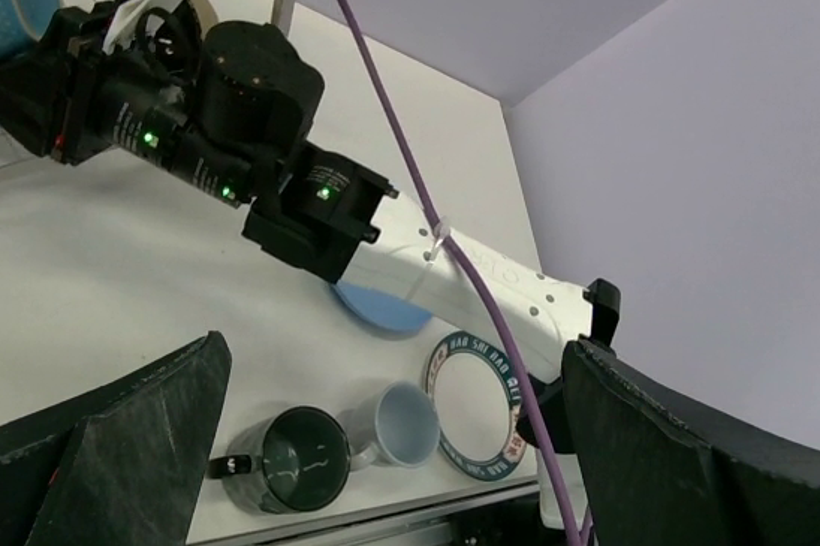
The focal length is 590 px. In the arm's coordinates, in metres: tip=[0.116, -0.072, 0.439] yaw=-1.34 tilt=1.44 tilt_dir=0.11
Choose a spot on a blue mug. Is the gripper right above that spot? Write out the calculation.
Blue mug: at (2, 2)
Spot straight below the gripper: (11, 506)
Gap right in the image ≈ -0.125 m
Gap up in the image ≈ 0.256 m
Image right, in the arm's axes = (cos(yaw), sin(yaw)) = (cos(-1.34), sin(-1.34)) = (0.229, -0.973)
Image up, in the arm's axes = (-sin(yaw), cos(yaw)) = (0.973, 0.229)
Move = gap right · image right + gap up · image up = -0.125 · (0.229, -0.973) + 0.256 · (0.973, 0.229) = (0.220, 0.180) m
New position = tip + move = (0.116, -0.072) + (0.220, 0.180) = (0.336, 0.108) m
Distance to move = √(0.220² + 0.180²) = 0.284 m
Lined up (within 0.02 m)? 0.284 ≥ 0.02, so no
